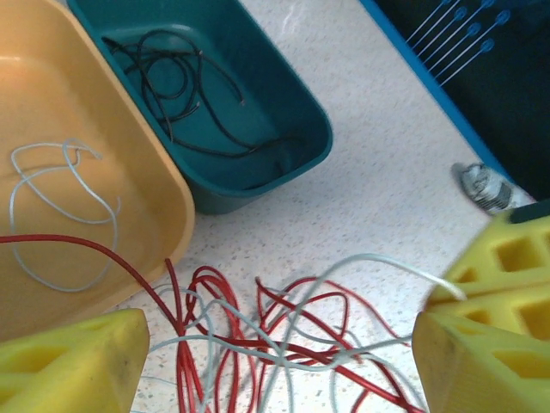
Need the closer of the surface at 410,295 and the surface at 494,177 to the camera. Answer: the surface at 410,295
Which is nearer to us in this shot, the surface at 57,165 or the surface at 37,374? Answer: the surface at 37,374
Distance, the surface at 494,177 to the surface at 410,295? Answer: ~247 mm
